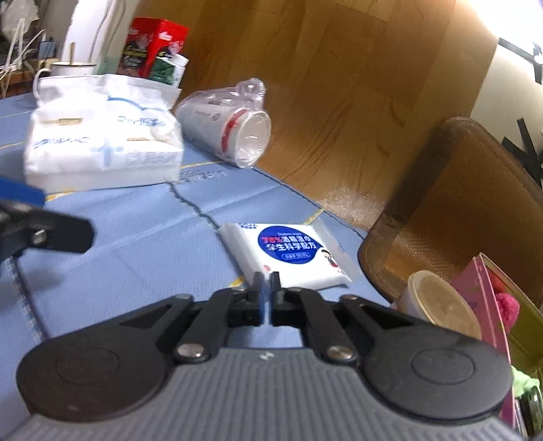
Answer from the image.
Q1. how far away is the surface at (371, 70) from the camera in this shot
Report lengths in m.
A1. 0.309 m

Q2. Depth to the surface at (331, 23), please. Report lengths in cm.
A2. 30.2 cm

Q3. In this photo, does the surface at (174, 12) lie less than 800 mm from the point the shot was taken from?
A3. yes

